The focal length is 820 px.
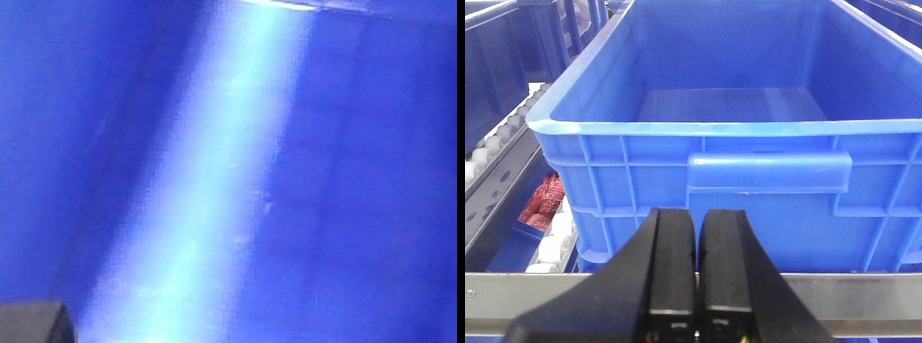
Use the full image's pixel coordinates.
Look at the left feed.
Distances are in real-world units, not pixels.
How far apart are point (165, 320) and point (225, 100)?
0.420 ft

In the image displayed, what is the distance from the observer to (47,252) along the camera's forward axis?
1.277ft

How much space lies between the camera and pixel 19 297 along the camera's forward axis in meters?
0.368

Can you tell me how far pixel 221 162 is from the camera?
1.385 ft

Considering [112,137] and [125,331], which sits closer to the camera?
[125,331]

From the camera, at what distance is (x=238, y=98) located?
44.3 cm

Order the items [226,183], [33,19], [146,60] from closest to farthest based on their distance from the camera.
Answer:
[33,19] → [226,183] → [146,60]

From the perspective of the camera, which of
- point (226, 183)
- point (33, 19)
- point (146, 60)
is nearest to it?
point (33, 19)

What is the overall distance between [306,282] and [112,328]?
90 mm

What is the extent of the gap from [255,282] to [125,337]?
63mm

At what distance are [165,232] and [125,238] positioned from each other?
0.064ft

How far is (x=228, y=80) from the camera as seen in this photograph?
45.1 cm

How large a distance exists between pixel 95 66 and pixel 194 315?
0.132m

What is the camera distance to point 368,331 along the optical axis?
1.194ft

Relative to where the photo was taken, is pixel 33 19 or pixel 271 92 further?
pixel 271 92

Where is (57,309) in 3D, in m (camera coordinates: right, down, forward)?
(-0.022, 0.018, 0.110)

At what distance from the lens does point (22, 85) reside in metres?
0.346

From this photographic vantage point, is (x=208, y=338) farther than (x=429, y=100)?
No

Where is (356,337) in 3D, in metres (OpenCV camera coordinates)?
(0.056, 0.073, 0.363)

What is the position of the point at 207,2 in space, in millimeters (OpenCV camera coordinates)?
(-13, -100, 484)

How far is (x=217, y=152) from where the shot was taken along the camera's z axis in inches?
16.76

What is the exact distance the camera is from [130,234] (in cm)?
40.4

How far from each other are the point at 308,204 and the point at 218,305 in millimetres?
68
